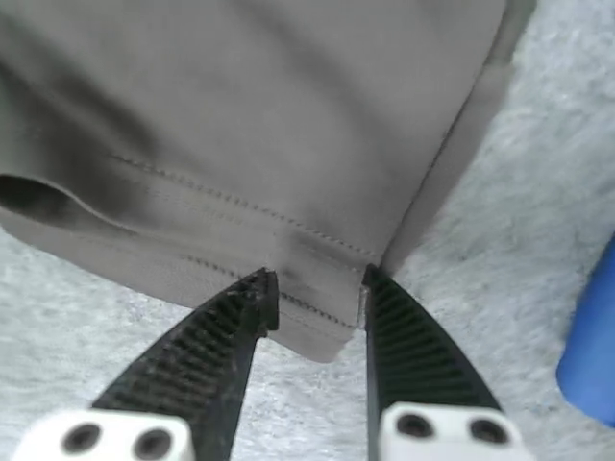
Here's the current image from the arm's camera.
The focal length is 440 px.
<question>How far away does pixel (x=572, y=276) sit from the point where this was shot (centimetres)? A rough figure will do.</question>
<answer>Maybe 13 centimetres.</answer>
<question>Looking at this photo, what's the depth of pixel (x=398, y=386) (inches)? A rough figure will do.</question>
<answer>3 inches.</answer>
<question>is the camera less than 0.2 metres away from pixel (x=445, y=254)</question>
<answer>Yes.</answer>
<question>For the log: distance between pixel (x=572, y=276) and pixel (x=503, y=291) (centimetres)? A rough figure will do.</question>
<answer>Close to 2 centimetres.</answer>
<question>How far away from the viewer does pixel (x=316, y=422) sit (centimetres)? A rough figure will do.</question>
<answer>Somewhere near 17 centimetres.</answer>
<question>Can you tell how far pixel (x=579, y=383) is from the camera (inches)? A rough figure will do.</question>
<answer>The camera is 5 inches from pixel (x=579, y=383).</answer>
